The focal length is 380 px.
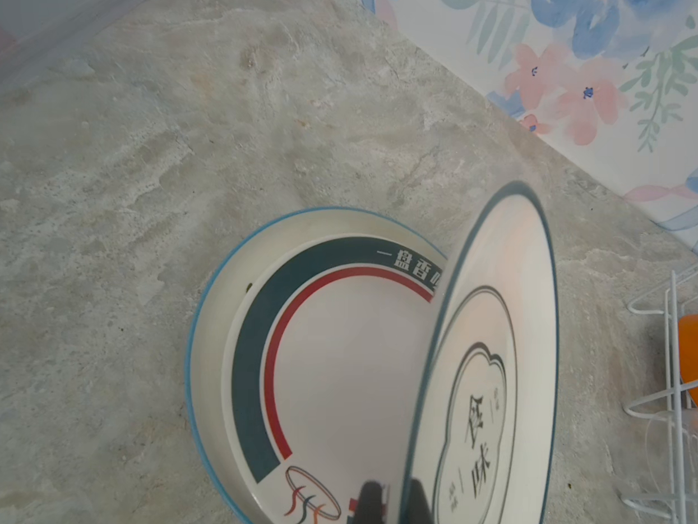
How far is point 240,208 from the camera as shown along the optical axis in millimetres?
288

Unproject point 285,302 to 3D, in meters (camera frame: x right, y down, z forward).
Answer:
(-0.037, 0.023, 0.228)

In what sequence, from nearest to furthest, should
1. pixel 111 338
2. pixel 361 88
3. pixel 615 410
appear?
pixel 111 338 → pixel 615 410 → pixel 361 88

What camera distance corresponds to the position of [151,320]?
0.24 meters

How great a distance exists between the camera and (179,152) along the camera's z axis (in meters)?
0.29

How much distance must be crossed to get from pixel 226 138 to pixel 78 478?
225 mm

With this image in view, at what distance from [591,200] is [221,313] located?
1.452 feet

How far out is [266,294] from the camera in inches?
8.72

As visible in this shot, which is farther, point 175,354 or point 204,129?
point 204,129

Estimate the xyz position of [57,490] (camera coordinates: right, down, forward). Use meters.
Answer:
(-0.140, 0.104, 0.192)

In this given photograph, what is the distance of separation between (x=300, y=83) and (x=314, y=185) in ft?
0.35

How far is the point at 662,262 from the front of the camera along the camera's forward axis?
1.428ft

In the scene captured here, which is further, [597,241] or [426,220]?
[597,241]

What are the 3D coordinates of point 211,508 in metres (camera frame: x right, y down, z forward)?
(-0.073, 0.124, 0.204)

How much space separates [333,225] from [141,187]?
0.13 meters

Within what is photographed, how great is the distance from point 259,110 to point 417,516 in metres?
0.32

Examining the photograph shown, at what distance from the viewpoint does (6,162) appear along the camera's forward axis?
0.26 meters

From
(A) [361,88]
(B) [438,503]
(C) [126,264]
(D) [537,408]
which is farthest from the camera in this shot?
(A) [361,88]

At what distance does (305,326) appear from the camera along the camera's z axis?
233 mm

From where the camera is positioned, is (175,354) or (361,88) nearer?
(175,354)

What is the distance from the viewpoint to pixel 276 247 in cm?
24.1

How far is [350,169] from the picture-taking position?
0.34m

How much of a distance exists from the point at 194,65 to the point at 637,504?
501mm
